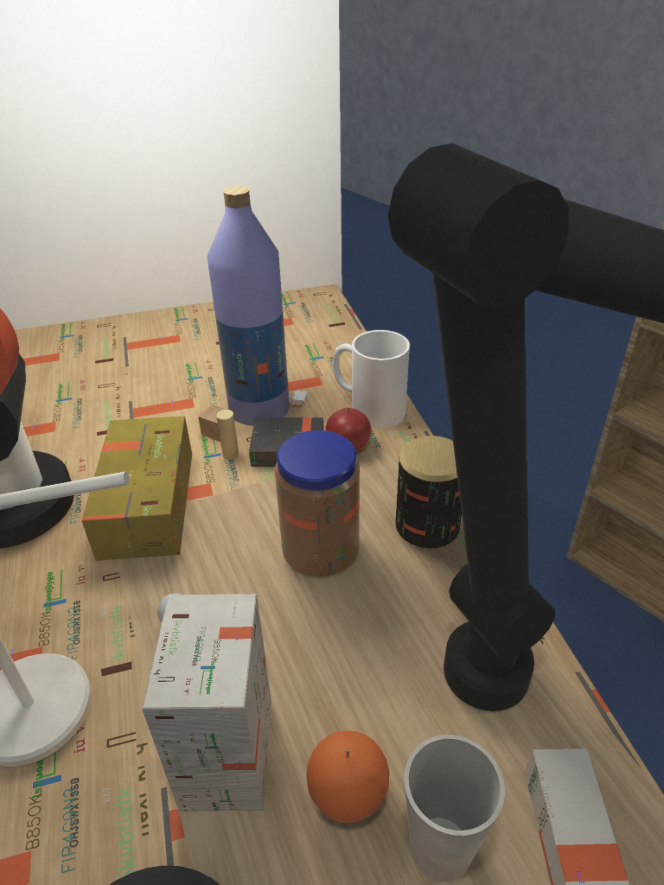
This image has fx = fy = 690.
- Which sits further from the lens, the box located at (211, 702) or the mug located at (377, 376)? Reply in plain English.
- The mug, by depth.
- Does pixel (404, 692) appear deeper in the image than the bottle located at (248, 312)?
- No
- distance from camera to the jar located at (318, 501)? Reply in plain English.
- About 0.668 m from the camera.
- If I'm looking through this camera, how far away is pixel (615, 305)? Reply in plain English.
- Approximately 0.366 m.
